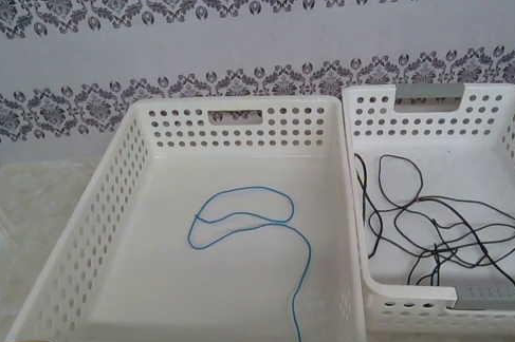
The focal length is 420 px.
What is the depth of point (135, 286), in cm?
41.8
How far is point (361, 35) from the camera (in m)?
0.488
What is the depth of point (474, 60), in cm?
51.9
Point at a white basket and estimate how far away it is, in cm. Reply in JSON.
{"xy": [140, 310], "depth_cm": 39.7}
